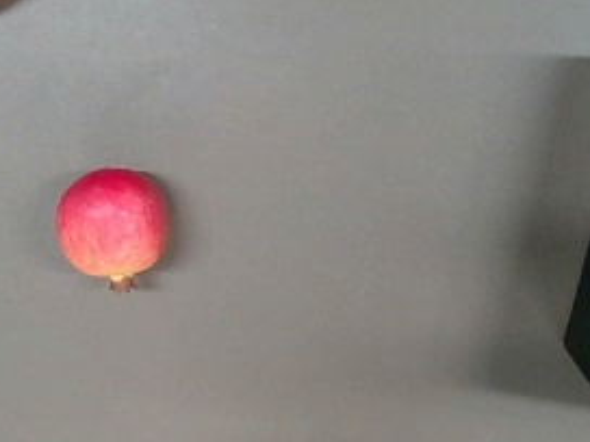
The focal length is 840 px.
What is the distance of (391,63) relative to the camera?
613 mm

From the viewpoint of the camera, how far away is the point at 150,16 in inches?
23.86

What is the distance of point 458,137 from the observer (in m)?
0.62

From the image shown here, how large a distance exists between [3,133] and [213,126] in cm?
15.7

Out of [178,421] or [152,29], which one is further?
[178,421]

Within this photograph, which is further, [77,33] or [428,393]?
[428,393]

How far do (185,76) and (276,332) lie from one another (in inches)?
7.98

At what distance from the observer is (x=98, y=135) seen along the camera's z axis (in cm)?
61.8

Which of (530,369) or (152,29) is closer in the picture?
(152,29)

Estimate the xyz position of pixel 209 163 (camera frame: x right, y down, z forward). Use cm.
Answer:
(-6.4, -4.2, 62.2)

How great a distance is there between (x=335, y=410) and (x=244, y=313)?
105 mm

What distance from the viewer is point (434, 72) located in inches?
24.20

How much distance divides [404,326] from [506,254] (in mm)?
92

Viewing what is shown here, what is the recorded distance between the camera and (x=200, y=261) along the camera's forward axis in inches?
24.91

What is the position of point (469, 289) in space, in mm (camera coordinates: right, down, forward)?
(130, 52, 638)

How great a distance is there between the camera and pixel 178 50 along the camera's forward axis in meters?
0.61

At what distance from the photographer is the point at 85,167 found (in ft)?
2.04

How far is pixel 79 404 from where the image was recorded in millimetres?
648

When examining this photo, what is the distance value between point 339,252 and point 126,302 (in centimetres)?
16.6

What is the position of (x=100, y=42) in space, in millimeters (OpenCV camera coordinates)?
(-141, -129, 608)

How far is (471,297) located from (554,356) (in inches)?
3.12
